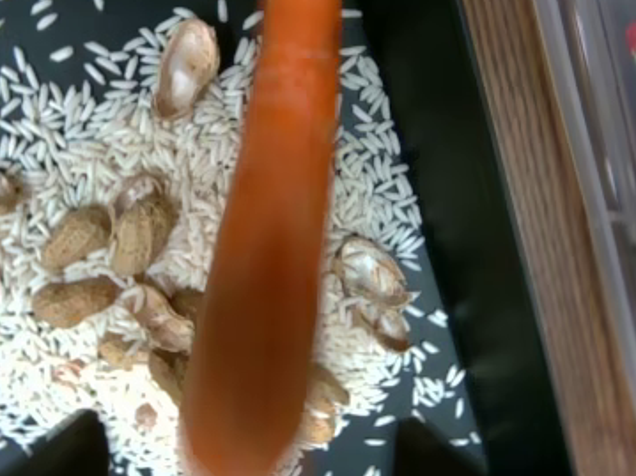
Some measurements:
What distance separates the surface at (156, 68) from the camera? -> 6 in.
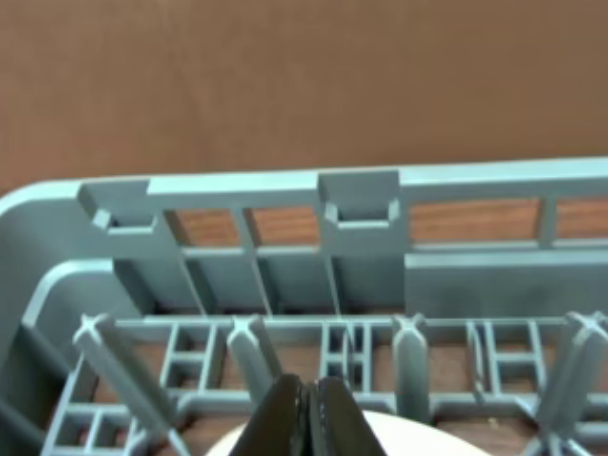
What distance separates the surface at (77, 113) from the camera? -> 13 in.
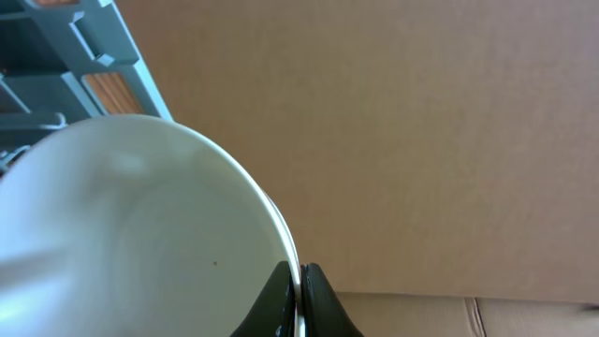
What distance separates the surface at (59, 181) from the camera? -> 5 in.
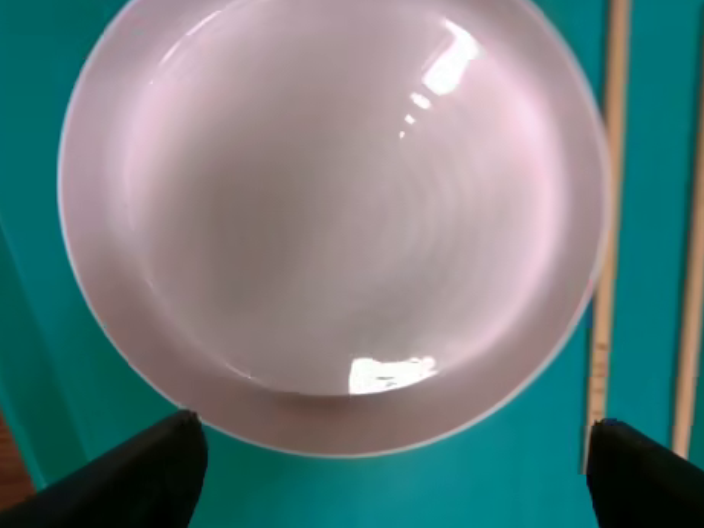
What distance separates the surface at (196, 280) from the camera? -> 8 in.
